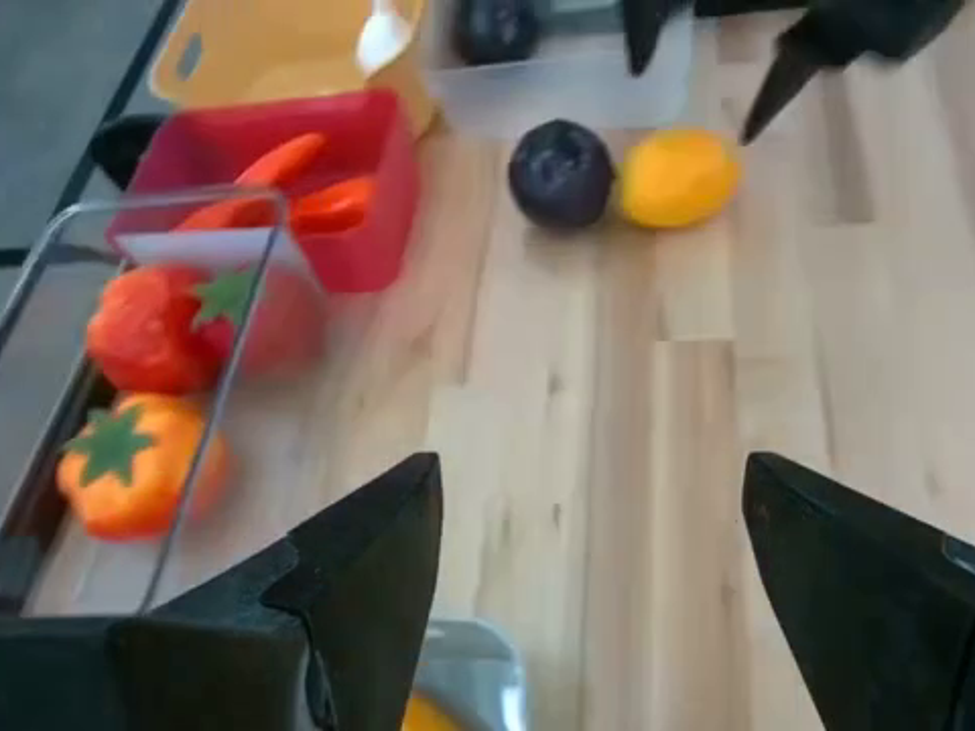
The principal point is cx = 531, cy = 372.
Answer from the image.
Operator: What would the coordinates of the yellow lemon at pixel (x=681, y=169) be in the camera's reference frame (x right, y down, z forward), in cm?
Robot: 8.7, -11.9, 38.5
Operator: Please determine the vector pointing from the gripper's fingertips to the dark green vegetable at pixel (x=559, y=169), with components in cm along the camera axes (x right, y down, z forward).
Robot: 0.6, -14.1, 28.7
